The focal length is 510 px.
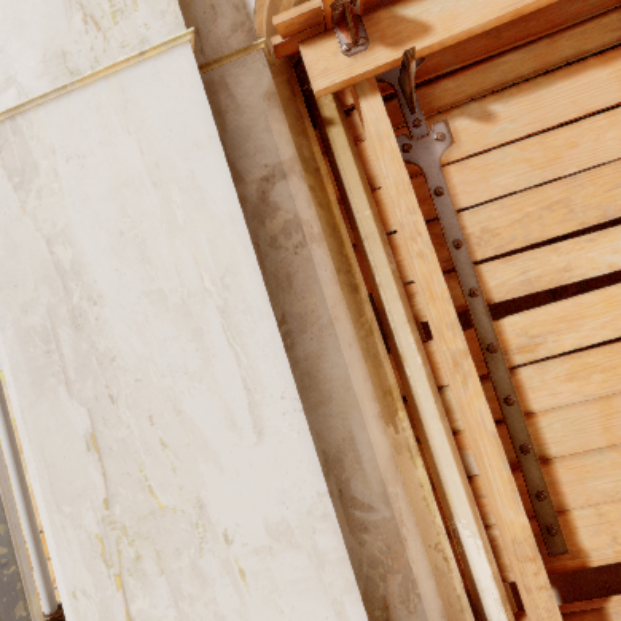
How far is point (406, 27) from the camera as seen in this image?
1.68m

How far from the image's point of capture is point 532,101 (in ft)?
6.23

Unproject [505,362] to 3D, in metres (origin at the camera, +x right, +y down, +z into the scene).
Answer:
(0.68, 0.17, 1.95)

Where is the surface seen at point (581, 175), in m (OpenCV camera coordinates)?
(0.94, -0.48, 1.90)

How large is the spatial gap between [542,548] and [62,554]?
1650mm

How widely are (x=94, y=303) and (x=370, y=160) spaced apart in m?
1.14

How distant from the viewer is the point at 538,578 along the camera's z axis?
5.91 feet

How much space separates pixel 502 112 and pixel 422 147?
0.99 ft

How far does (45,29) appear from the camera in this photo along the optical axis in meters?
1.59

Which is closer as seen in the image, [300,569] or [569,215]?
[300,569]

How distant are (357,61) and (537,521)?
172cm

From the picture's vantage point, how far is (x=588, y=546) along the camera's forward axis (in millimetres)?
1973

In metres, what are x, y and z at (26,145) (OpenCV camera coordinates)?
(-0.99, -0.57, 1.62)

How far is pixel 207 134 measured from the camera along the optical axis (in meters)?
1.57

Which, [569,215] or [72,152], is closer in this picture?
[72,152]

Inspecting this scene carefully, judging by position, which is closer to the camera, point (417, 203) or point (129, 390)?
point (129, 390)

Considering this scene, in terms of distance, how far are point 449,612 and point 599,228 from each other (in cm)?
148

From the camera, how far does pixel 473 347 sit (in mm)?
1965

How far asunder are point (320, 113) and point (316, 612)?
1.67 metres

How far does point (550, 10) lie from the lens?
6.15ft

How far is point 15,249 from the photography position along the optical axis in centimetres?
164
